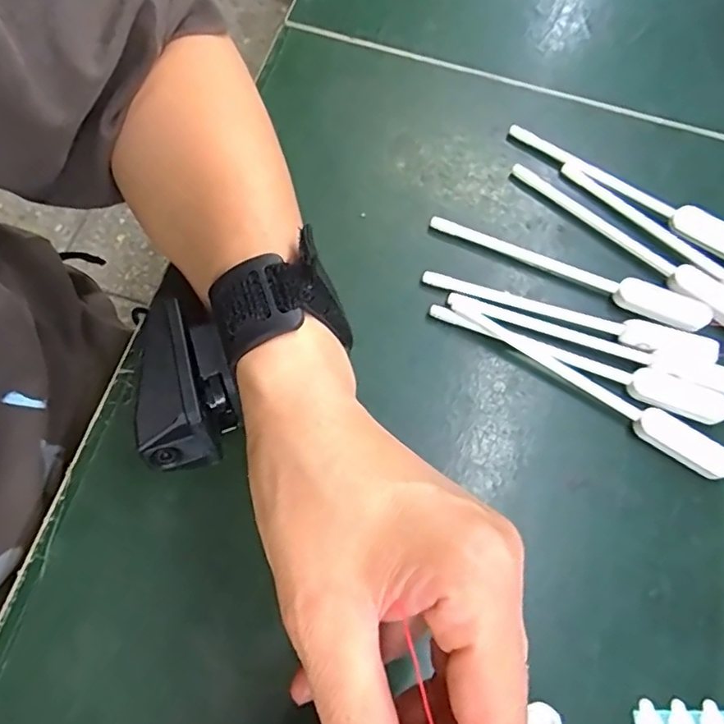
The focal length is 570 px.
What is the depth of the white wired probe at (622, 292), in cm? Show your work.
Endpoints: (428, 223), (711, 322)
True span ≈ 15.6 cm
Span in the image = sqrt((711 - 428)^2 + (322 - 223)^2) = 300 px
Distance = focal length * true span / span in the image = 570 * 15.6 / 300 = 29.6 cm
